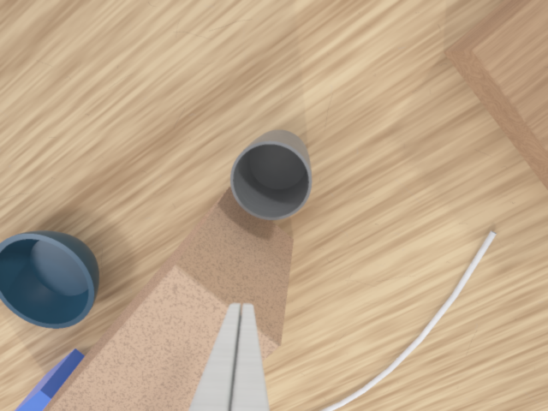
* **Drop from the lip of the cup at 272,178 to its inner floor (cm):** 5 cm
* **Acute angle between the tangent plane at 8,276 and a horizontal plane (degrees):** 72°
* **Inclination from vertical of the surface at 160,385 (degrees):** 90°
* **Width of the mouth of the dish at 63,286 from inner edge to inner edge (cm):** 7 cm
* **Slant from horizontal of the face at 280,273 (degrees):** 90°
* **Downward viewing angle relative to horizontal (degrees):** 69°
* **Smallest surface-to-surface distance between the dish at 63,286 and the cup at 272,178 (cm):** 14 cm
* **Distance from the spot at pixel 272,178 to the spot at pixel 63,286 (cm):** 20 cm
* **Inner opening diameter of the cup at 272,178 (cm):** 4 cm
